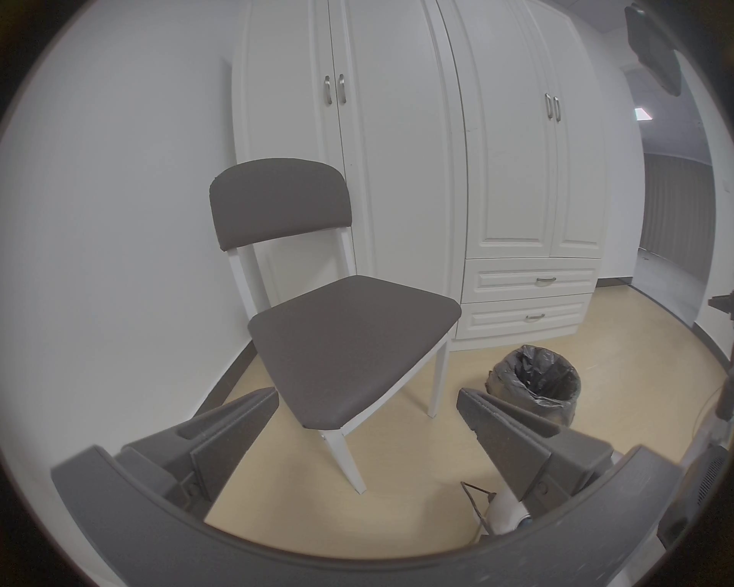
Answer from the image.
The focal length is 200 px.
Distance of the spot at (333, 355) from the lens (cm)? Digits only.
29.8
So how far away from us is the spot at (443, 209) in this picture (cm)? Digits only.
60.1
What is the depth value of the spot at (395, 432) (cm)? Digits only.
55.7
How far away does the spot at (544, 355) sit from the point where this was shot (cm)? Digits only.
46.1
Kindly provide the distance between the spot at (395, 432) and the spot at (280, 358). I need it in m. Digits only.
0.488
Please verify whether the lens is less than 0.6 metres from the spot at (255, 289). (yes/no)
no
